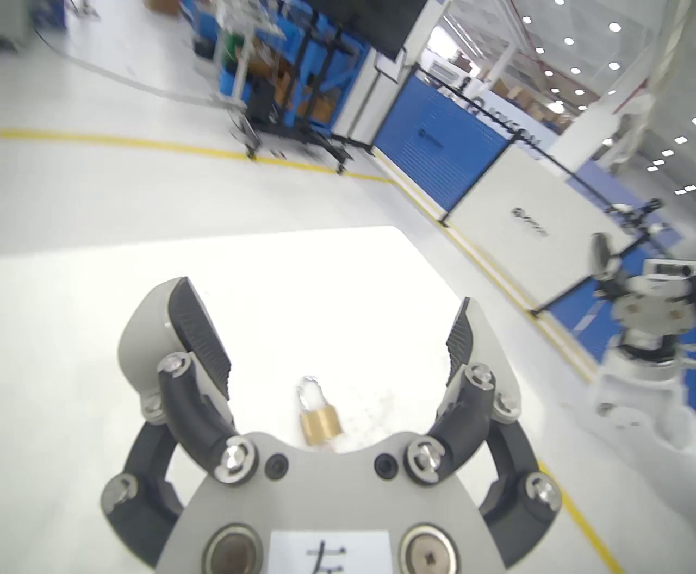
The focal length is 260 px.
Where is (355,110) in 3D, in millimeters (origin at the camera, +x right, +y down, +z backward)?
(197, -1991, -2870)

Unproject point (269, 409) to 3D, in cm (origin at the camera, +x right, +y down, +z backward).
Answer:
(-7.6, 13.7, -28.9)

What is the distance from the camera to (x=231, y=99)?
8.527ft

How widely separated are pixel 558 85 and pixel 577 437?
20.281 ft

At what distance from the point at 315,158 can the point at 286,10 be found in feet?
4.99

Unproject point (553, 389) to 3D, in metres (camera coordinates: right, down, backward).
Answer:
(1.596, 0.756, -1.840)

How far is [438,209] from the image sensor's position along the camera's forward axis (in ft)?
9.86

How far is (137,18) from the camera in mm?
3049

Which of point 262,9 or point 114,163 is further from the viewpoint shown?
point 262,9

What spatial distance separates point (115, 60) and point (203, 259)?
320.5 centimetres

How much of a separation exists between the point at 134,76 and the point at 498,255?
12.332 feet

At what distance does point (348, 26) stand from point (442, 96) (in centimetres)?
149.1

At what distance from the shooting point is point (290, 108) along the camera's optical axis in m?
2.40

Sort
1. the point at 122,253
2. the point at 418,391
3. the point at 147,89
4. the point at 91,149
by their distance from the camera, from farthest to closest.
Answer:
the point at 147,89 → the point at 91,149 → the point at 418,391 → the point at 122,253

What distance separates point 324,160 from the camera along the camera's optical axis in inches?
101.73

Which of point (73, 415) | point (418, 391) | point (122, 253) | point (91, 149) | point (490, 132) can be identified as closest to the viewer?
point (73, 415)

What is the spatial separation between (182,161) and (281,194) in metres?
0.65

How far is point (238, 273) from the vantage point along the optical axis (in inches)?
15.07

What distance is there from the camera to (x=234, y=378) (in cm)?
29.1

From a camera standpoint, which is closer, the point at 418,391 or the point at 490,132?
the point at 418,391

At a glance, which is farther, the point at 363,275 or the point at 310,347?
the point at 363,275

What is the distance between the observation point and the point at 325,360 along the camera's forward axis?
0.36 metres

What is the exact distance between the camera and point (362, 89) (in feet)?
8.88
